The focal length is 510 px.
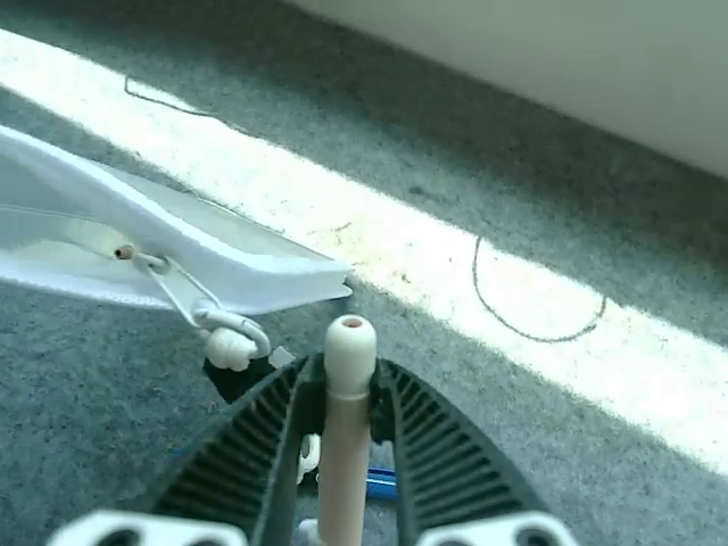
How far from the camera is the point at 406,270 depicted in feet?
1.166

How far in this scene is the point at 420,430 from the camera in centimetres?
10.0

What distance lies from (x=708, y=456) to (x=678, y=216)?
0.179 meters

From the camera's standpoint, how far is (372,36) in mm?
464

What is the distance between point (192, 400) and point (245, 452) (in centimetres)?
23.0

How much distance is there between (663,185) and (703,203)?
0.032m

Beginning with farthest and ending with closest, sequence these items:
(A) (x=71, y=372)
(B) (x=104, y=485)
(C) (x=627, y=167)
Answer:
(C) (x=627, y=167) > (A) (x=71, y=372) > (B) (x=104, y=485)

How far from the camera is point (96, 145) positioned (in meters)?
0.385

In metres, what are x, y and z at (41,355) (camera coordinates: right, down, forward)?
(-0.201, 0.049, 0.308)

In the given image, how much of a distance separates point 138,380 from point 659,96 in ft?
1.364

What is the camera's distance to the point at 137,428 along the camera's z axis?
292mm

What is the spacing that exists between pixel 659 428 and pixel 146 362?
315mm

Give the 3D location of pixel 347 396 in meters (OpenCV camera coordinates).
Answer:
(-0.007, 0.030, 0.124)

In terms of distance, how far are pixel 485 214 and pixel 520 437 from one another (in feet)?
0.529

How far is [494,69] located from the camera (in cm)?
43.7

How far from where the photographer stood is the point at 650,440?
1.019ft

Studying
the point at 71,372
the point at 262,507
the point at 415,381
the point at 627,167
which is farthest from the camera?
the point at 627,167

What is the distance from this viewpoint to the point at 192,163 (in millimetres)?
384

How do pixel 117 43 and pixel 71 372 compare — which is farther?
pixel 117 43

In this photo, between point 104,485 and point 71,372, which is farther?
point 71,372

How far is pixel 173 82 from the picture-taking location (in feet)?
1.377

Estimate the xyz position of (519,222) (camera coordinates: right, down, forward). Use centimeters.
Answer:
(10.6, -3.8, 38.2)

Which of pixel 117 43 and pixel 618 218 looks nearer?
pixel 618 218
